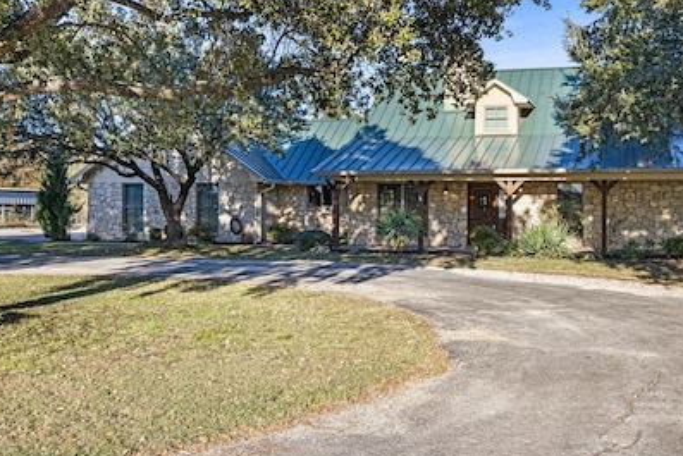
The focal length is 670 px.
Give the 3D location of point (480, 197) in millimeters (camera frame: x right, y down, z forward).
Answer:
(4748, -1055, 22250)

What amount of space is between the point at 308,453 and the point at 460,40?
693cm

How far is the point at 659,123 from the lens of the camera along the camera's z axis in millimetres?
14822

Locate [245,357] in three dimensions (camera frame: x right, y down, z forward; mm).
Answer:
(-1024, 1394, 7404)

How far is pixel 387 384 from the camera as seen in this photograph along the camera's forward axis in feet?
20.5

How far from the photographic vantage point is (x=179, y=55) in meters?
18.5

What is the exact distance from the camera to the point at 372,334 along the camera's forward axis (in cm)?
858

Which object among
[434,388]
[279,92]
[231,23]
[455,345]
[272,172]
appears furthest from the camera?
[272,172]

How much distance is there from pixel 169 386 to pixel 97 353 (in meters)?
1.81

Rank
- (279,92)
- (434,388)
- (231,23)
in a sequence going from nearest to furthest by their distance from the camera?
(434,388) < (231,23) < (279,92)

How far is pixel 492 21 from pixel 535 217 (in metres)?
12.7

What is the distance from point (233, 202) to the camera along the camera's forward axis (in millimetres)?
26082

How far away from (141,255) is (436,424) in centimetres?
1759

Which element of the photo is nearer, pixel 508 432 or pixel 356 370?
pixel 508 432

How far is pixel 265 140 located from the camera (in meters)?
20.4

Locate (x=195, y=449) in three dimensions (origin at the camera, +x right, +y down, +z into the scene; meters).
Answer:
(-0.98, 1.51, 4.70)

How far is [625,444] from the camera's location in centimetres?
447

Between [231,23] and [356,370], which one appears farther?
[231,23]

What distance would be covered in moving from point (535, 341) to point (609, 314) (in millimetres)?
2531

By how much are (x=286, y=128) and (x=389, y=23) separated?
16.6m

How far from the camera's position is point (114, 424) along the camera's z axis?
5193 millimetres

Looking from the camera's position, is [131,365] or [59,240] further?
[59,240]

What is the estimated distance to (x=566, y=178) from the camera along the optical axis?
1928 centimetres
